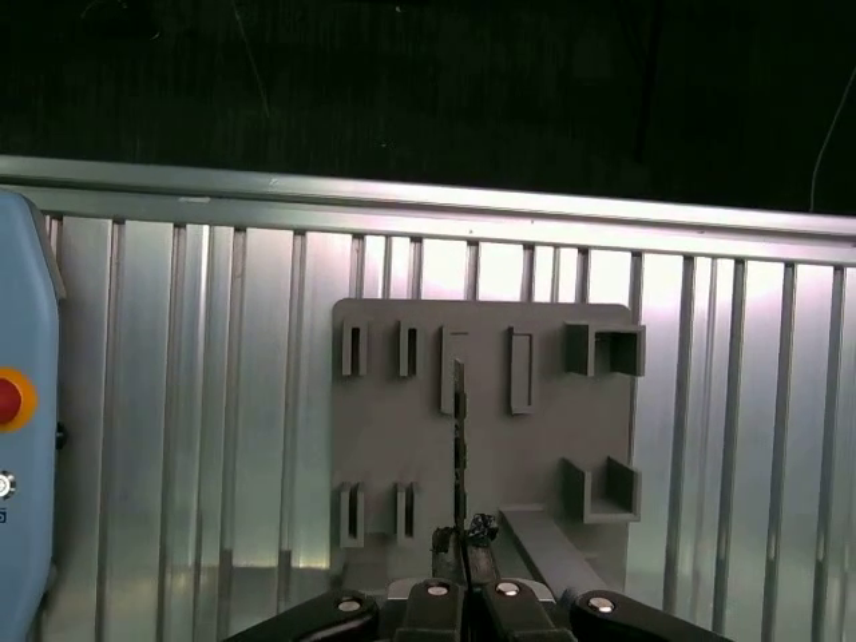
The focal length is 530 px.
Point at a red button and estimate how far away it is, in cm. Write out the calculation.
Pixel: (10, 395)
Edges: (11, 381), (11, 421)
Span in pixels = 421 - 381 = 40 px
Actual span ≈ 2.2 cm
Depth = focal length · actual span / span in pixels = 530 · 2.2 / 40 = 29.1 cm
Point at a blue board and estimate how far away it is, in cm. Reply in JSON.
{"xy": [31, 288], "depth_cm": 30.0}
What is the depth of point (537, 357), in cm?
35.4
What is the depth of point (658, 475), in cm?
38.0
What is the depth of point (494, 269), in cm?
36.7
